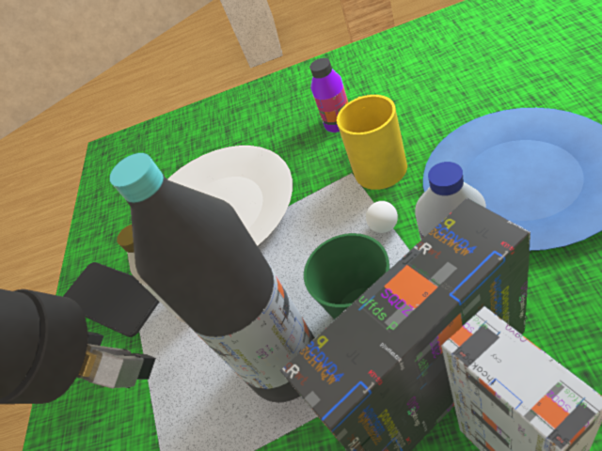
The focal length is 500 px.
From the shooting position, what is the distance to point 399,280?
0.385 metres

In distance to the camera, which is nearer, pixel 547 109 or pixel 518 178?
pixel 518 178

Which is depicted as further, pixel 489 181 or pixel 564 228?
pixel 489 181

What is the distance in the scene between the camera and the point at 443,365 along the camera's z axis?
0.403 metres

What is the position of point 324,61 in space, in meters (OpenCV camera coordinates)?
(0.033, -0.234, 0.712)

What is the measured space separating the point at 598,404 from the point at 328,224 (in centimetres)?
41.8

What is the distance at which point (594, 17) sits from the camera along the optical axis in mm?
759

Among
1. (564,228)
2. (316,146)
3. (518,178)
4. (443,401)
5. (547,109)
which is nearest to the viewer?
(443,401)

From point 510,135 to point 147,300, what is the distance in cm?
52.6

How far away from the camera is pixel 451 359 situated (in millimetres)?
330

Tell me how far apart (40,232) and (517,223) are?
239.0 centimetres

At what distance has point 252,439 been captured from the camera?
0.514m

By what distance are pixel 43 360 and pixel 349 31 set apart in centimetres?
216.1

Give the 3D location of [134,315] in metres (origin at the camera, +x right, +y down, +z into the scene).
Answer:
(-0.220, 0.118, 0.657)

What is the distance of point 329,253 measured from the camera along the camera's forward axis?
0.539 meters

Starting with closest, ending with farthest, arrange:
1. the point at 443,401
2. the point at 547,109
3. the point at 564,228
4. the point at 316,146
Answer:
the point at 443,401 < the point at 564,228 < the point at 547,109 < the point at 316,146

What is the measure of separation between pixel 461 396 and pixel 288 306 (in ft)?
0.545

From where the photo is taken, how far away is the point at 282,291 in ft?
1.488

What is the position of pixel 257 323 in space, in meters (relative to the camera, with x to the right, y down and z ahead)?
(-0.037, 0.082, 0.419)

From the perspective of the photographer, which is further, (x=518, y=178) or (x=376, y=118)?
(x=376, y=118)

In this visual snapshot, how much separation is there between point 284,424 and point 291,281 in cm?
17.4

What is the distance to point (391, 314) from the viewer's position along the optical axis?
14.52 inches

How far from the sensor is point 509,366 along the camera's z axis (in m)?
0.307
